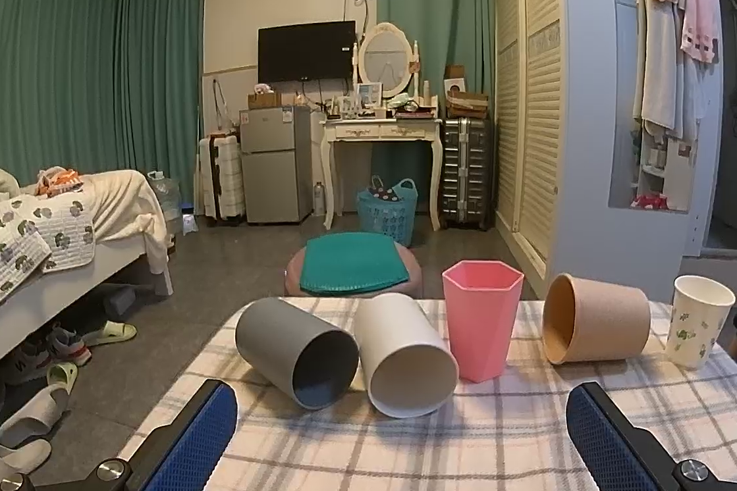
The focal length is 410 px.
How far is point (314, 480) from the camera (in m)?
0.247
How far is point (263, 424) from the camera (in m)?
0.298
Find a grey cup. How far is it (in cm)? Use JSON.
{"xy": [296, 352], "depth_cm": 29.1}
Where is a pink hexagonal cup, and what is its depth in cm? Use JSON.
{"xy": [481, 320], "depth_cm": 32.6}
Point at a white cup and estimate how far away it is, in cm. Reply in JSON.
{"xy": [406, 364], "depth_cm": 29.9}
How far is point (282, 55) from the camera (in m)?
2.582
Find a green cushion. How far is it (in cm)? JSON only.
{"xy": [352, 266], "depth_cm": 73.5}
